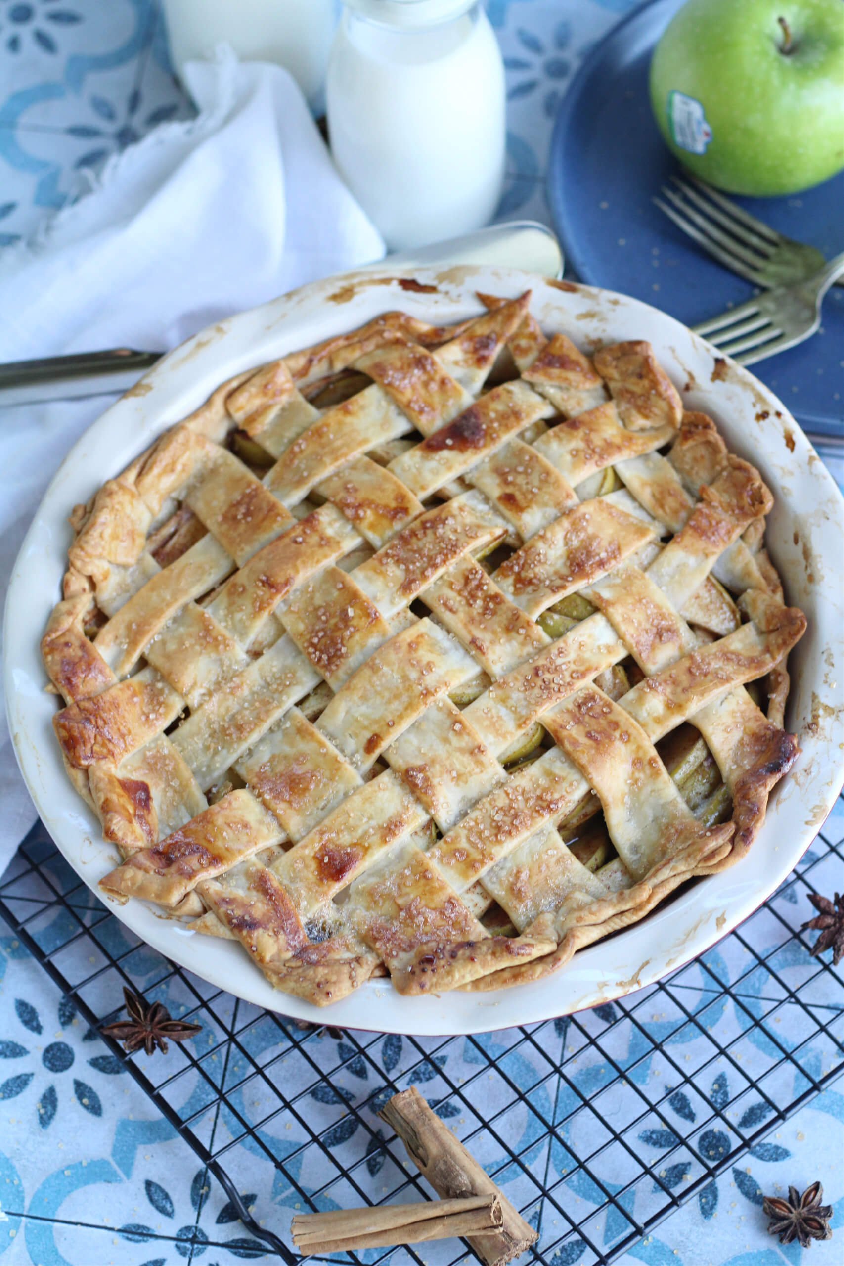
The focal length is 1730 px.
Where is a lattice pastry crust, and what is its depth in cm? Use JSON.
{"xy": [428, 656], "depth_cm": 56.4}
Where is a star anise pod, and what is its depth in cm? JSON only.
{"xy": [148, 1025], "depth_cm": 58.4}
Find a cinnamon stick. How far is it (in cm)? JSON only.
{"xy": [395, 1223], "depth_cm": 54.2}
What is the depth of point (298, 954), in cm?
53.6
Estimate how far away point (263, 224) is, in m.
0.67
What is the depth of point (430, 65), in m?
0.65
